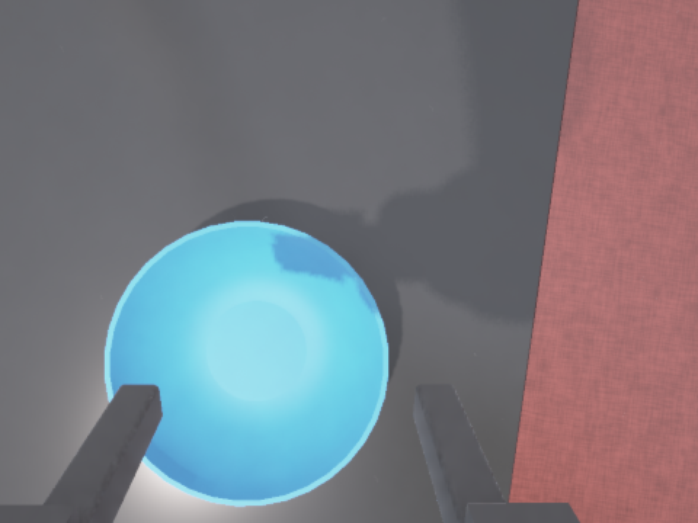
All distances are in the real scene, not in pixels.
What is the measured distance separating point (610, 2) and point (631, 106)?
28.3cm

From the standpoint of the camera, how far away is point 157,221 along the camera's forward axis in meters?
0.32

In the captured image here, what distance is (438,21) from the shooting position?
334mm

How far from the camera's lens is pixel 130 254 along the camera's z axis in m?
0.31

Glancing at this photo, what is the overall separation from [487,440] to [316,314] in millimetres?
144

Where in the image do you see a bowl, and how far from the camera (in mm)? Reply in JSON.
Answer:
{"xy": [250, 361], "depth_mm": 314}

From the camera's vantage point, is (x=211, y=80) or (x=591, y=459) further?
(x=591, y=459)

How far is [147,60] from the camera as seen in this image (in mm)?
318

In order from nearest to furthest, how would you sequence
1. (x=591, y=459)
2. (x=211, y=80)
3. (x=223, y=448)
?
1. (x=223, y=448)
2. (x=211, y=80)
3. (x=591, y=459)

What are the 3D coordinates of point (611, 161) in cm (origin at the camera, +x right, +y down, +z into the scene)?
(68.0, -25.9, 128.0)

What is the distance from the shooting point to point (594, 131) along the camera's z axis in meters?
1.28

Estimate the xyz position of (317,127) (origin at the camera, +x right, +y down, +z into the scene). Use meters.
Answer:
(-0.022, -0.092, 0.325)

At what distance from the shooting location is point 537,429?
1245 millimetres

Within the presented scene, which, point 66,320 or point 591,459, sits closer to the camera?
point 66,320

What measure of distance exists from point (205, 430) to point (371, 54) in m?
0.27

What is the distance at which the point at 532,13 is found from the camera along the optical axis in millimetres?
338

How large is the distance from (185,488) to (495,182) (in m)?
0.28

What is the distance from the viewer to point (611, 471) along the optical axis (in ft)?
4.12
